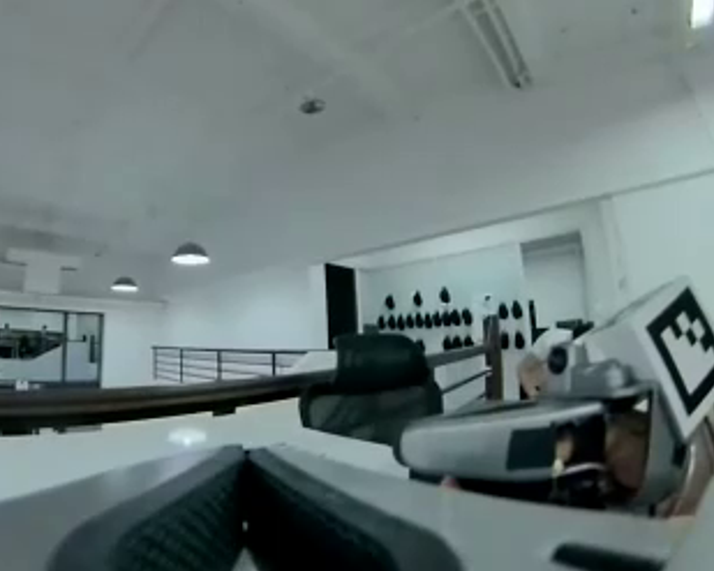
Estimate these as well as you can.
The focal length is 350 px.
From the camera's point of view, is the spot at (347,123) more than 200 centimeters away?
Yes.

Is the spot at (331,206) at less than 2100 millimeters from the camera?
No.

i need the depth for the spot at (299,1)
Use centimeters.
Looks like 213.3 centimeters.

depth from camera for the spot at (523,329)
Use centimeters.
The spot at (523,329) sits about 478.7 centimeters away.

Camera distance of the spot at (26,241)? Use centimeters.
Estimated at 397.5 centimeters.

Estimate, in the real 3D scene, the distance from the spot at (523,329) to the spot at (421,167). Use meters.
Approximately 2.623 meters.

